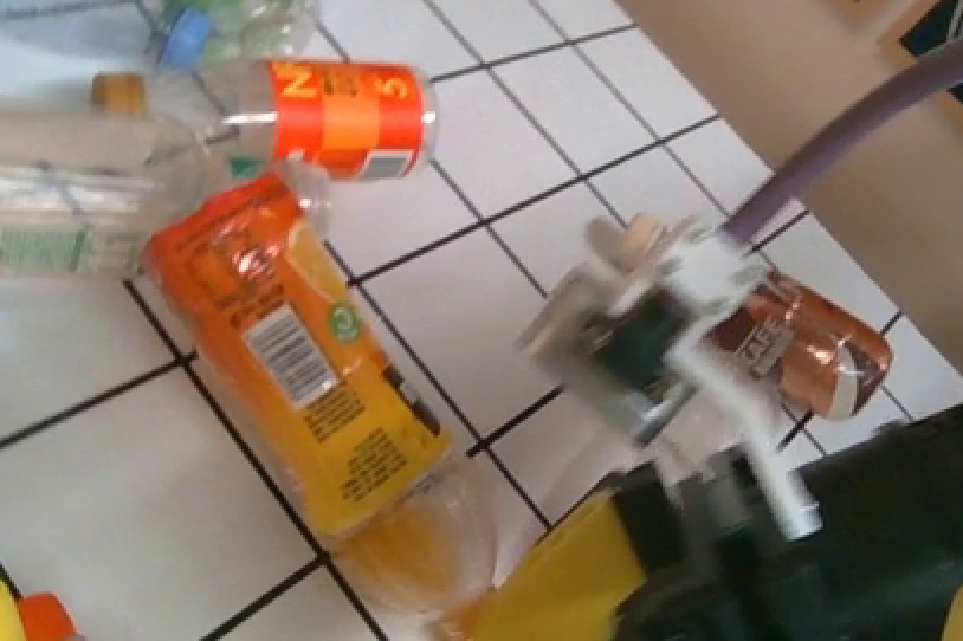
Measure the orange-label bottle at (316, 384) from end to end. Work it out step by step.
Physical size ≈ 12.0 cm
Edge pixels: (202, 208), (392, 500)
Size in the image = √((392 − 202)² + (500 − 208)²) = 348 px
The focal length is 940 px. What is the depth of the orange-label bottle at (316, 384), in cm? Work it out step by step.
Distance from the camera = focal length × physical size / size in the image = 940 × 12.0 / 348 = 32.4 cm
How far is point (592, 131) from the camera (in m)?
0.632
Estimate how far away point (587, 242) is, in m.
0.522
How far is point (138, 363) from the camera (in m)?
0.378
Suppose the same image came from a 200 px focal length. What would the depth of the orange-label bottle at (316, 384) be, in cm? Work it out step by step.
Distance from the camera = focal length × physical size / size in the image = 200 × 12.0 / 348 = 6.9 cm
